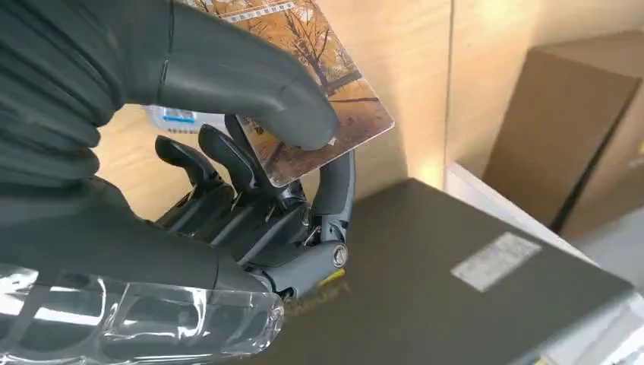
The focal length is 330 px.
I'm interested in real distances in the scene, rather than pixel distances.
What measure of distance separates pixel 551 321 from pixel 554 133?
0.944ft

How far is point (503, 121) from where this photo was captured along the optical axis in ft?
1.486

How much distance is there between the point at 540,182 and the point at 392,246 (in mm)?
263

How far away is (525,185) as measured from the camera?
452 mm

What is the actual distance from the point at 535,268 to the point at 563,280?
0.018m

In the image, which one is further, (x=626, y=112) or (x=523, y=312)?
(x=626, y=112)

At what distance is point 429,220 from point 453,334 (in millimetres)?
133

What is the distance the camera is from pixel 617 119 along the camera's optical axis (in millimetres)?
337

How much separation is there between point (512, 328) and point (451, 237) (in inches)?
3.96

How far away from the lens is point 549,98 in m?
0.392

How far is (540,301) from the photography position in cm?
21.0

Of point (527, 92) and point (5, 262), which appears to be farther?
point (527, 92)

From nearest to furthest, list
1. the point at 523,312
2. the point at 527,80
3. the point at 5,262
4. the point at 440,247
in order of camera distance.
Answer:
the point at 5,262 < the point at 523,312 < the point at 440,247 < the point at 527,80

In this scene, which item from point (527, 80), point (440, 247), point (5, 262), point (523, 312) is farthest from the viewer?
point (527, 80)

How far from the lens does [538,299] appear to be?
0.212m

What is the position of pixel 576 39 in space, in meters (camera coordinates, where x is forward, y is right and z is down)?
(0.422, 0.329, -0.188)

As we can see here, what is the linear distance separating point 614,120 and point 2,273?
468mm

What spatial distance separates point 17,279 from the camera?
6.9cm

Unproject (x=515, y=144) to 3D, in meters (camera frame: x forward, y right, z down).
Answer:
(0.450, 0.265, -0.056)

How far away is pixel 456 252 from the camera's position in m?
0.274

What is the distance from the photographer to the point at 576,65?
359 millimetres

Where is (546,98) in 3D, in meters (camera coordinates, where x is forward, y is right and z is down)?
(0.395, 0.271, -0.105)
